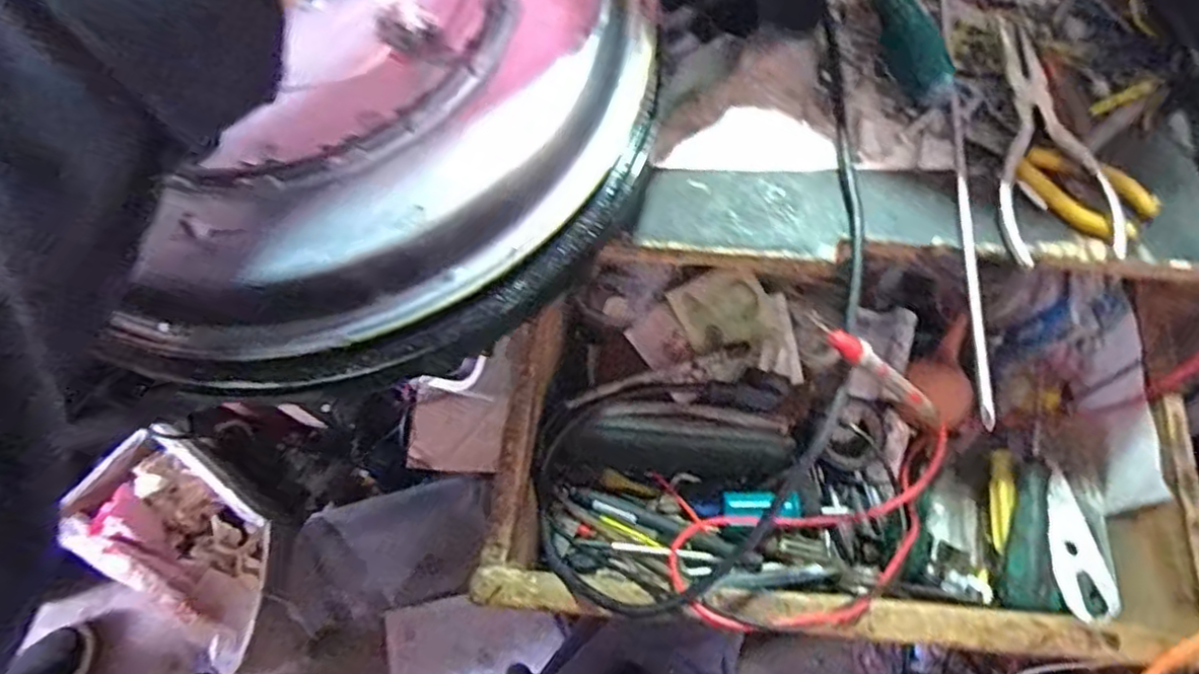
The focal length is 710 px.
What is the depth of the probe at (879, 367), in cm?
35.0
